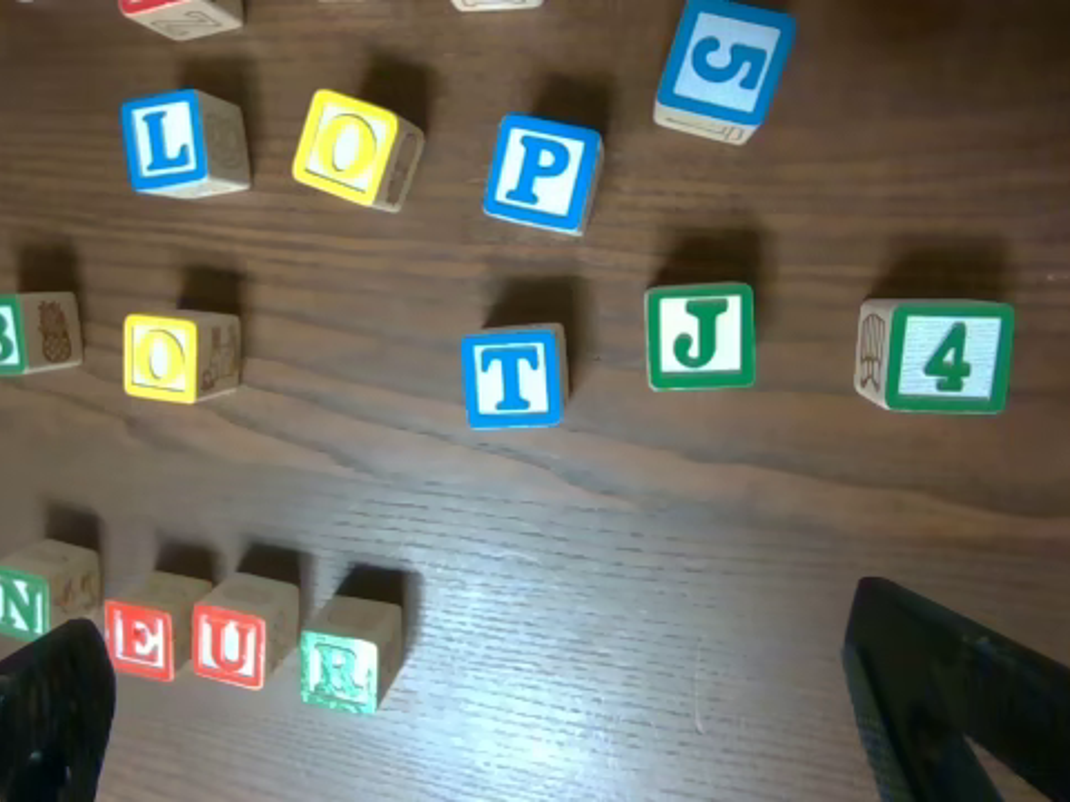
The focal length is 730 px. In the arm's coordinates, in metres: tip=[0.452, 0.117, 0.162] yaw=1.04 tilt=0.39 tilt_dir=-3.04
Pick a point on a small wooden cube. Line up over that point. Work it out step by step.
Small wooden cube: pixel (351, 653)
Going straight down, the gripper lands at: (570, 442)
Error right in the picture ≈ -0.075 m
Error up in the picture ≈ -0.075 m
Picture right, in the arm's axes = (cos(yaw), sin(yaw)) = (cos(1.04), sin(1.04)) = (0.506, 0.862)
Picture up, in the arm's axes = (-sin(yaw), cos(yaw)) = (-0.862, 0.506)
Move = error right × picture right + error up × picture up = -0.075 × (0.506, 0.862) + (-0.075) × (-0.862, 0.506) = (0.027, -0.103) m
New position = tip + move = (0.452, 0.117) + (0.027, -0.103) = (0.479, 0.014) m
Distance to move = √(0.027² + (-0.103)²) = 0.106 m
Lined up already (within 0.02 m)? 0.106 ≥ 0.02, so no
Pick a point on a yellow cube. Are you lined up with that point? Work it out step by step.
Yellow cube: pixel (181, 344)
Going straight down, the gripper lands at: (570, 442)
Error right in the picture ≈ -0.134 m
Error up in the picture ≈ 0.035 m
Picture right, in the arm's axes = (cos(yaw), sin(yaw)) = (cos(1.04), sin(1.04)) = (0.506, 0.862)
Picture up, in the arm's axes = (-sin(yaw), cos(yaw)) = (-0.862, 0.506)
Move = error right × picture right + error up × picture up = -0.134 × (0.506, 0.862) + 0.035 × (-0.862, 0.506) = (-0.098, -0.098) m
New position = tip + move = (0.452, 0.117) + (-0.098, -0.098) = (0.354, 0.019) m
Distance to move = √((-0.098)² + (-0.098)²) = 0.139 m
Lined up (within 0.02 m)? 0.139 ≥ 0.02, so no
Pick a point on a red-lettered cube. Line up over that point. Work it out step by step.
Red-lettered cube: pixel (146, 613)
Going straight down, the gripper lands at: (570, 442)
Error right in the picture ≈ -0.160 m
Error up in the picture ≈ -0.069 m
Picture right, in the arm's axes = (cos(yaw), sin(yaw)) = (cos(1.04), sin(1.04)) = (0.506, 0.862)
Picture up, in the arm's axes = (-sin(yaw), cos(yaw)) = (-0.862, 0.506)
Move = error right × picture right + error up × picture up = -0.160 × (0.506, 0.862) + (-0.069) × (-0.862, 0.506) = (-0.021, -0.173) m
New position = tip + move = (0.452, 0.117) + (-0.021, -0.173) = (0.431, -0.056) m
Distance to move = √((-0.021)² + (-0.173)²) = 0.174 m
Lined up already (within 0.02 m)? 0.174 ≥ 0.02, so no
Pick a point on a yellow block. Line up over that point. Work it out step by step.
Yellow block: pixel (351, 130)
Going straight down, the gripper lands at: (570, 442)
Error right in the picture ≈ -0.067 m
Error up in the picture ≈ 0.103 m
Picture right, in the arm's axes = (cos(yaw), sin(yaw)) = (cos(1.04), sin(1.04)) = (0.506, 0.862)
Picture up, in the arm's axes = (-sin(yaw), cos(yaw)) = (-0.862, 0.506)
Move = error right × picture right + error up × picture up = -0.067 × (0.506, 0.862) + 0.103 × (-0.862, 0.506) = (-0.123, -0.006) m
New position = tip + move = (0.452, 0.117) + (-0.123, -0.006) = (0.329, 0.111) m
Distance to move = √((-0.123)² + (-0.006)²) = 0.123 m
Lined up already (within 0.02 m)? 0.123 ≥ 0.02, so no
